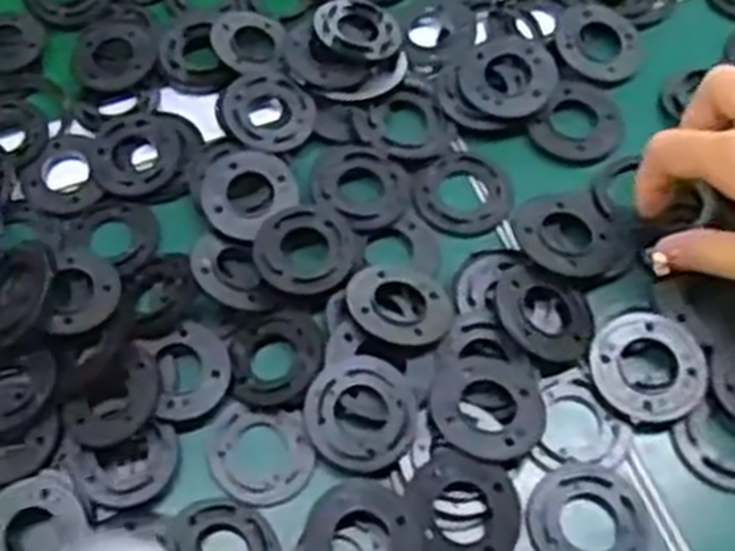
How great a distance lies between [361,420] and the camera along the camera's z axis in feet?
1.395

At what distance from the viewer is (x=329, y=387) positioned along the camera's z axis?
1.402ft

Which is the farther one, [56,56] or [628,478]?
[56,56]

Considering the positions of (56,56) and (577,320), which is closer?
(577,320)

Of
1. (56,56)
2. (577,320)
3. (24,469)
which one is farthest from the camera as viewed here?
(56,56)

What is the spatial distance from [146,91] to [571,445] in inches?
10.14

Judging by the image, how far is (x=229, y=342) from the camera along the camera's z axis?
0.441 metres

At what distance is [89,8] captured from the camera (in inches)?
20.61

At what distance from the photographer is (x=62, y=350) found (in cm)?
42.8

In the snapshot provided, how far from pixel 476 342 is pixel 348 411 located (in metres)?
0.064

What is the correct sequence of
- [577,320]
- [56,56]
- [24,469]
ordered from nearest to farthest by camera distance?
[24,469], [577,320], [56,56]

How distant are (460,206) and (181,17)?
177 millimetres

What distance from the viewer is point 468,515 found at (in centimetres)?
41.7

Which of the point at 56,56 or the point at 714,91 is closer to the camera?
the point at 714,91

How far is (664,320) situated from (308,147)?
0.175m

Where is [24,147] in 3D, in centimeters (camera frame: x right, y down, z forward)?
(-16.7, -6.2, 47.8)

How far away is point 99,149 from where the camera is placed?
18.85 inches

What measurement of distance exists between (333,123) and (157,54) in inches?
3.86

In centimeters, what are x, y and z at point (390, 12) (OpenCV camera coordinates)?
(1.1, -13.6, 52.6)

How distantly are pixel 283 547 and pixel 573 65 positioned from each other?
26.8cm

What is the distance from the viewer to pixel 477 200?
48.8 centimetres

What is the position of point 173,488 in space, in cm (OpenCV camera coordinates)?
(-8.0, 8.7, 42.2)

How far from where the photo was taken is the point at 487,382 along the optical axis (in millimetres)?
432
